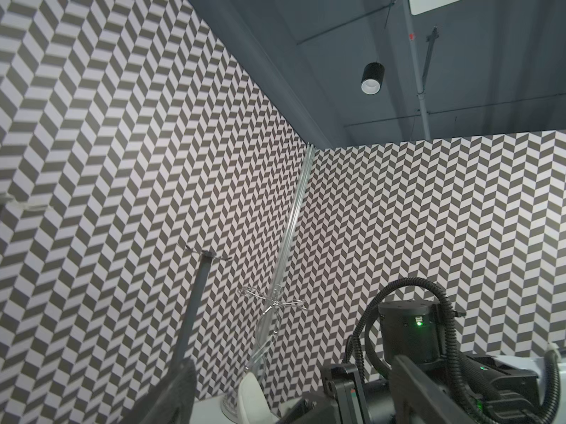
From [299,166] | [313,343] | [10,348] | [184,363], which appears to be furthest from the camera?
[299,166]

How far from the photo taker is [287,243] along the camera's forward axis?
3.155 feet

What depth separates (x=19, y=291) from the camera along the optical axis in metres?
0.393

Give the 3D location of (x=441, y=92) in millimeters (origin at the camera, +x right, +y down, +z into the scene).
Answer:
(1549, -1099, 2417)

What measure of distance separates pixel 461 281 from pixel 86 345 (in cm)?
89.7

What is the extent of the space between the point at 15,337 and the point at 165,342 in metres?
0.286

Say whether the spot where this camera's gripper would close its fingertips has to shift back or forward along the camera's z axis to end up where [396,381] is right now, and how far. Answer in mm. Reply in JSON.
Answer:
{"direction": "back", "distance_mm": 17}

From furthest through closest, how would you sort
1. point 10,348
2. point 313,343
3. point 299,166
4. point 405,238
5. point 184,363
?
point 299,166, point 313,343, point 405,238, point 10,348, point 184,363

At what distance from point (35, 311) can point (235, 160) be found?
550 mm

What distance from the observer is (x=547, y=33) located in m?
1.746

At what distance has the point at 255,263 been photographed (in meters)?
0.863

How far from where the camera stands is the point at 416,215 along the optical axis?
0.745 metres

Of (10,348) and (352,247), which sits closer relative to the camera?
(10,348)

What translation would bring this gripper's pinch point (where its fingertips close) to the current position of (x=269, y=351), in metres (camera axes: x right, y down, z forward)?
(-0.051, 0.442, 0.782)

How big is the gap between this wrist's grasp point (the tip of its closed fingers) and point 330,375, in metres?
0.164

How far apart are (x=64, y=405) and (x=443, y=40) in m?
2.832

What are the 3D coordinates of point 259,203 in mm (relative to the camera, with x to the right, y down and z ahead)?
(-83, -23, 858)

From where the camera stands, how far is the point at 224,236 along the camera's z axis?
74.1 cm

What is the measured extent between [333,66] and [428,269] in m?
2.434

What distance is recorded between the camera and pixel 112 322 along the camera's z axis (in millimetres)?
503

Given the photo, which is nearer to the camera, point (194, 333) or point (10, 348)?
point (10, 348)

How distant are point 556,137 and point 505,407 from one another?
73.2cm

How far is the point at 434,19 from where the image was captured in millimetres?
1890

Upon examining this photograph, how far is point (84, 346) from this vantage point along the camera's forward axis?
46.3 centimetres

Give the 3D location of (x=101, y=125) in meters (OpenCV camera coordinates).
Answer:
(-0.356, -0.157, 0.477)

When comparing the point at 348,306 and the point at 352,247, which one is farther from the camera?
the point at 352,247

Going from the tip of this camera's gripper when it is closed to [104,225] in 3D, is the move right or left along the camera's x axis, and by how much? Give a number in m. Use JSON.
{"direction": "left", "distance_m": 0.367}
